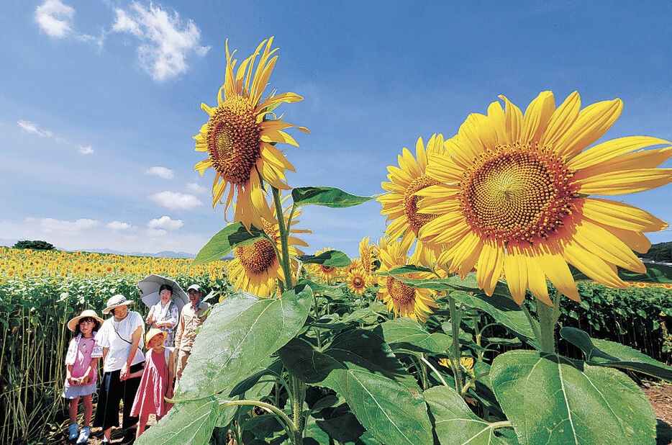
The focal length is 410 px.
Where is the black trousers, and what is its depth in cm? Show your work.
Pixel: (114, 397)
Endpoints: (103, 430), (134, 364)
Apparent size = sqrt((134 - 103)**2 + (430 - 364)**2) = 73 px
Physical size ~ 77.4 cm
Depth = focal length * physical size / apparent size = 410 * 77.4 / 73 = 434.7 cm
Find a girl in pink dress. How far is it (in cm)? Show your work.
Pixel: (81, 371)
Endpoints: (77, 441), (85, 310)
Apparent size = sqrt((85 - 77)**2 + (441 - 310)**2) = 131 px
Physical size ~ 139.0 cm
Depth = focal length * physical size / apparent size = 410 * 139.0 / 131 = 435.0 cm
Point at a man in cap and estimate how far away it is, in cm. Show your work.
Pixel: (188, 327)
Endpoints: (175, 387), (199, 286)
Apparent size = sqrt((199 - 175)**2 + (387 - 286)**2) = 104 px
Physical size ~ 116.7 cm
Depth = focal length * physical size / apparent size = 410 * 116.7 / 104 = 460.1 cm
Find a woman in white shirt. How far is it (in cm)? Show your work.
Pixel: (119, 364)
Endpoints: (108, 441), (124, 297)
Apparent size = sqrt((124 - 108)**2 + (441 - 297)**2) = 145 px
Physical size ~ 158.3 cm
Depth = focal length * physical size / apparent size = 410 * 158.3 / 145 = 447.6 cm
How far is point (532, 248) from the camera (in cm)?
130.0
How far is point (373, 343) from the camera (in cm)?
142.7
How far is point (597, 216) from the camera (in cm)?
124.9
